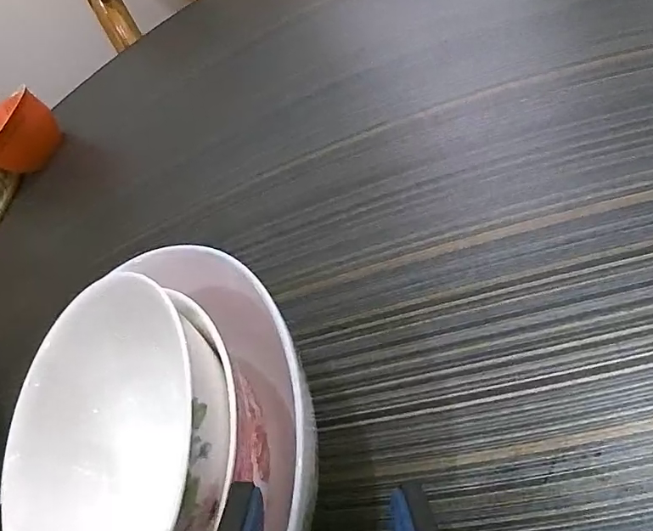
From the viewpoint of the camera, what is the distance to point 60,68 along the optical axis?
0.757m

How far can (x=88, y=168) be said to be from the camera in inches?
15.74

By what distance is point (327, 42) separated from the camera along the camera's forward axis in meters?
0.300

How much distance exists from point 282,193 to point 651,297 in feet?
0.554

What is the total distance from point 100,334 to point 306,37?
23.7 cm

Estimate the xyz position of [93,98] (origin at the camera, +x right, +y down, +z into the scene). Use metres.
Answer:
(-0.236, -0.182, 0.487)

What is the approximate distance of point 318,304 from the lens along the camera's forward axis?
0.206 meters

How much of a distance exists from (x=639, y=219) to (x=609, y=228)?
0.012 m

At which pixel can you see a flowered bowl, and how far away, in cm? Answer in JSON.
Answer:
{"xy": [211, 443], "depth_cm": 10.9}

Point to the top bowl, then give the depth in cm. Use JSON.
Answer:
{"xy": [96, 460], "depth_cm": 15.9}

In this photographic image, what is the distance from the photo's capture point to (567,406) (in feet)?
0.459

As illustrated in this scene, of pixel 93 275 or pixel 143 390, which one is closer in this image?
pixel 143 390

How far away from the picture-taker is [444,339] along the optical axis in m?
0.171

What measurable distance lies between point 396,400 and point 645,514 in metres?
0.089

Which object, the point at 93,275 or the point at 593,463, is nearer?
the point at 593,463

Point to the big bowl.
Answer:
(287, 400)

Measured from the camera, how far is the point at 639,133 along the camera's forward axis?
0.169 metres

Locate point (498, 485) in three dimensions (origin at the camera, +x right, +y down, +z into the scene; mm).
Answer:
(51, 63, 139)

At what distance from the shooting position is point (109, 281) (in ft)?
0.486
